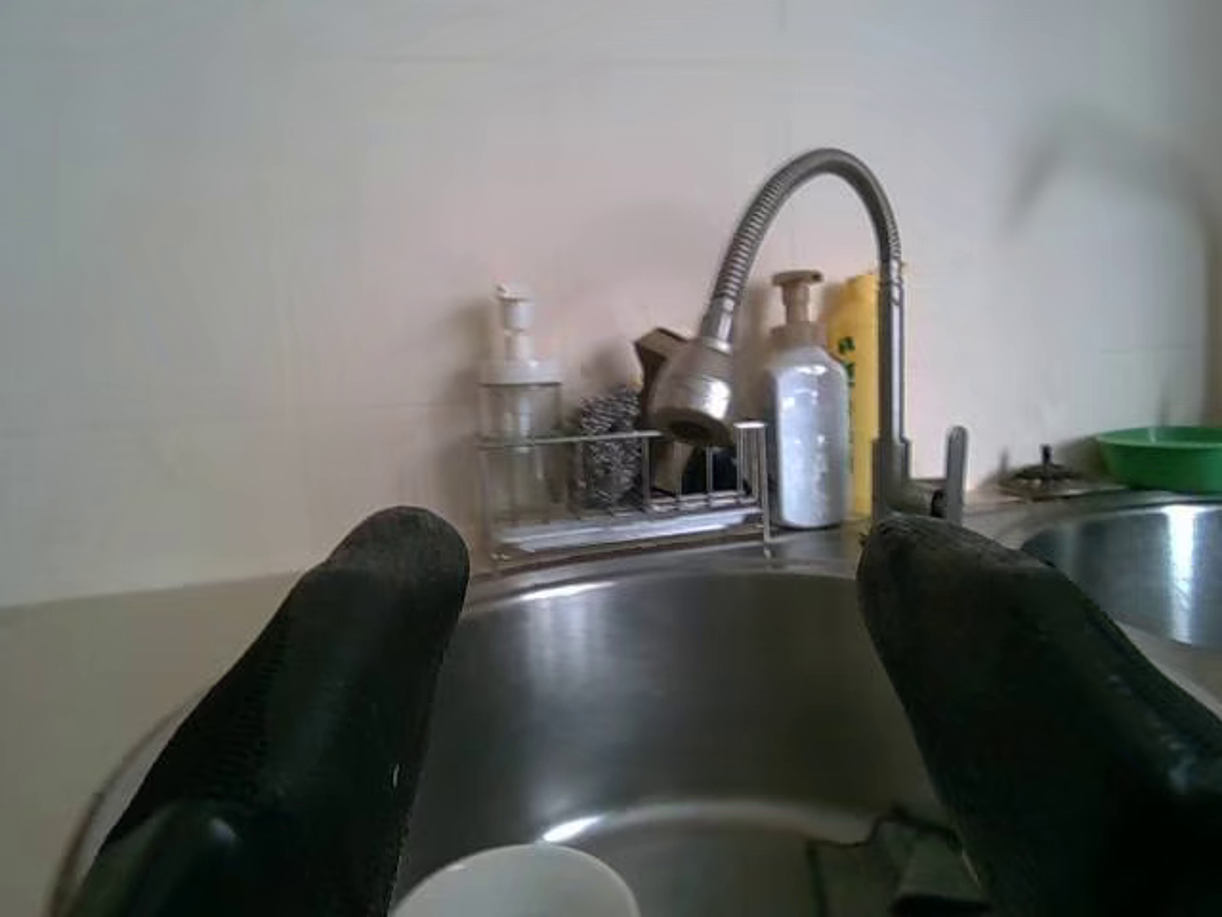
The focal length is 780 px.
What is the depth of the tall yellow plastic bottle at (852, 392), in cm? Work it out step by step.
Actual span: about 17.7 cm
Edge pixels: (852, 277), (852, 511)
Apparent span = 511 - 277 = 234 px
Depth = focal length * actual span / apparent span = 780 * 17.7 / 234 = 59.0 cm
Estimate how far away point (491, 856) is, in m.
0.403
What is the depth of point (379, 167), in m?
0.522
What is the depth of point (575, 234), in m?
0.557
